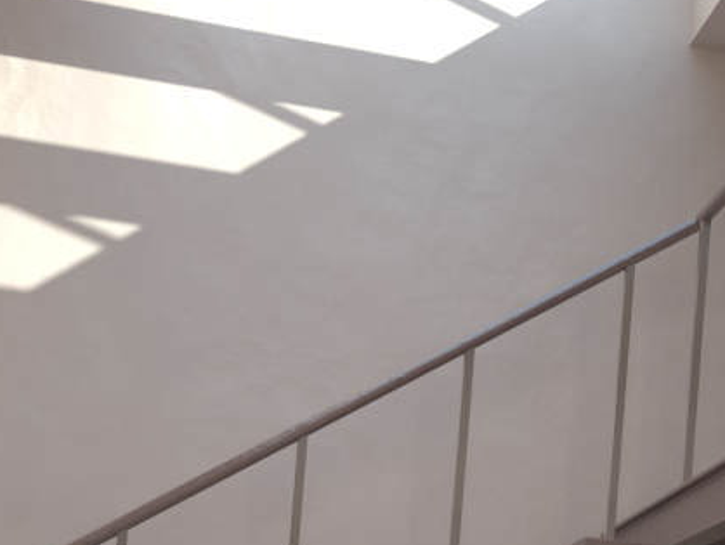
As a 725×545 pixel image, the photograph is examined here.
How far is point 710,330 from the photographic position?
655 cm

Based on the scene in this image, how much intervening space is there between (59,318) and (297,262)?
92 centimetres

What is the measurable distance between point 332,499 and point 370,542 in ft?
0.72

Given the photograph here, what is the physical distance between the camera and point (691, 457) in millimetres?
5348

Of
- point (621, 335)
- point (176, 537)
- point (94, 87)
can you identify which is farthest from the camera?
point (94, 87)

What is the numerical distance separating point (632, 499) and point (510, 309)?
0.89m

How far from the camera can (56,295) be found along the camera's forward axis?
6.28 m

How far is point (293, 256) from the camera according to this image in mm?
6436

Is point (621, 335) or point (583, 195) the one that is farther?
point (583, 195)

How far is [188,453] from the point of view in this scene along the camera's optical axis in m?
6.16

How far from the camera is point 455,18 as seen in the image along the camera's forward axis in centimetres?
681

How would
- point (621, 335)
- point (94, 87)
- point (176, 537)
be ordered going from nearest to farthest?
1. point (621, 335)
2. point (176, 537)
3. point (94, 87)

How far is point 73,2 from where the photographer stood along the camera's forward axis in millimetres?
6632

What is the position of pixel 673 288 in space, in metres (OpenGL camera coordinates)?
(1.26, -0.05, -6.58)

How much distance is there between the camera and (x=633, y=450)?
636 centimetres

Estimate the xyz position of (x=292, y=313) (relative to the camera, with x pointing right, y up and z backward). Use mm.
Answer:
(-270, -160, -6367)

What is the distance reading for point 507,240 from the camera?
21.5 feet

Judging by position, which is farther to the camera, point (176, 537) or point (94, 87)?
point (94, 87)

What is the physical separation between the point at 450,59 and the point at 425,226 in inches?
26.5

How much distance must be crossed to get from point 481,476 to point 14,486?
176cm

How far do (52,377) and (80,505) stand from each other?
1.60 feet

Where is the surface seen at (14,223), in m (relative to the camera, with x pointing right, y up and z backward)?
(-1.28, 0.15, -6.35)

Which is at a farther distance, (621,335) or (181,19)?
(181,19)
